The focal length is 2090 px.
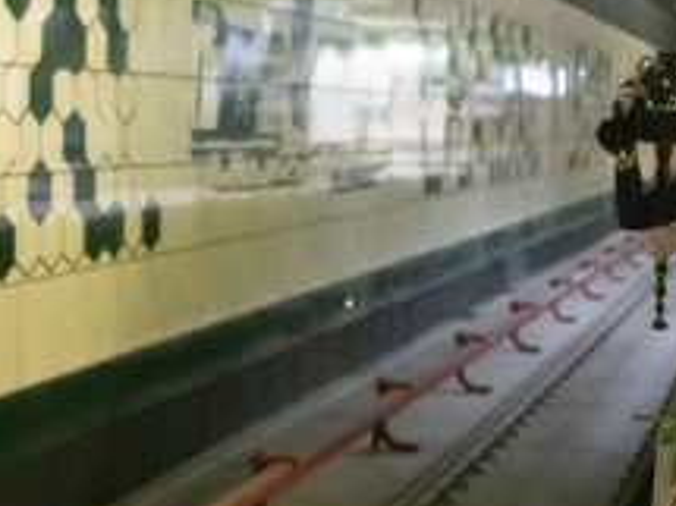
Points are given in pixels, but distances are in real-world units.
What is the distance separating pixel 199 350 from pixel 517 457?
84.2 inches

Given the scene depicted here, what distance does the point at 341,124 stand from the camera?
13630mm

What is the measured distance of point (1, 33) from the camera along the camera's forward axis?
26.0 ft

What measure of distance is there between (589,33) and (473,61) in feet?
32.1

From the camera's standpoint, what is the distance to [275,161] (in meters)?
12.0

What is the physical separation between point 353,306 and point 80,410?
5418 millimetres

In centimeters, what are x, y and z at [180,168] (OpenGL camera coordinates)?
(-77, 41, -1018)

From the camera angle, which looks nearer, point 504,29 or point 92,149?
point 92,149

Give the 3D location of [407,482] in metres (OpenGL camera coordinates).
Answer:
(0.36, -1.18, -10.69)

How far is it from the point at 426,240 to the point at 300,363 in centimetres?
409

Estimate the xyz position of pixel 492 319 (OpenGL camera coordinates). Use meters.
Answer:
(1.39, -0.60, -18.85)

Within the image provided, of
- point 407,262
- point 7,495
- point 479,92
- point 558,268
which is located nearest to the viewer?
point 7,495

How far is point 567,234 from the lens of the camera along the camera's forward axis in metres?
26.6

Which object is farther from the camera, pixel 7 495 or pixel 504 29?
pixel 504 29

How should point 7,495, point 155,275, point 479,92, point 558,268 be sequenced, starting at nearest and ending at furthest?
point 7,495 → point 155,275 → point 479,92 → point 558,268

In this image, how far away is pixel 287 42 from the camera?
1209 centimetres

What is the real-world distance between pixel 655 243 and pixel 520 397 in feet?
24.8

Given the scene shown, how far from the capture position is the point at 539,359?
1596 cm

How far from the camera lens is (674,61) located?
23.4 ft

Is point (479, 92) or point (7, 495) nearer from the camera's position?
point (7, 495)

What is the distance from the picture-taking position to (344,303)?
13.9m

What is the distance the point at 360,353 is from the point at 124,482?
16.7 ft

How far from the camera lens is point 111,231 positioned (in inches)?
363
